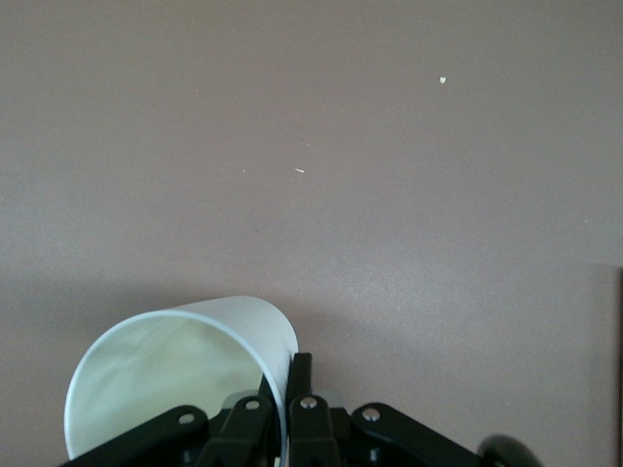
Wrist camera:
Prompt: Out of the point at (452, 326) and the point at (133, 347), which one is the farther away? Answer in a sentence.
Response: Depth comparison of the point at (452, 326) and the point at (133, 347): the farther is the point at (452, 326).

Prompt: Compute the norm of the vector from the point at (133, 347) to the point at (77, 41). Answer in a sentence.
Response: The distance from the point at (133, 347) to the point at (77, 41) is 0.254 m.

Prompt: Judging by depth only, is the point at (549, 383) nearer to the viewer than the point at (77, 41)? (yes/no)
Response: Yes

Prompt: Please estimate how far the point at (549, 383) lies from the point at (452, 326). Answer in a sentence.
Response: The distance from the point at (549, 383) to the point at (452, 326) is 0.071 m.

Prompt: Does the point at (365, 188) fall at a range of less than 0.6 m from the camera? (yes/no)
Response: Yes

Prompt: Can you tell how far the point at (384, 209) is from the camera? Answer in a sentence.
Response: The estimated depth of the point at (384, 209) from the camera is 0.259 m.

Prompt: What depth would a depth sensor at the camera report for the point at (508, 312)? Answer in a sentence.
Response: The estimated depth of the point at (508, 312) from the camera is 0.247 m.

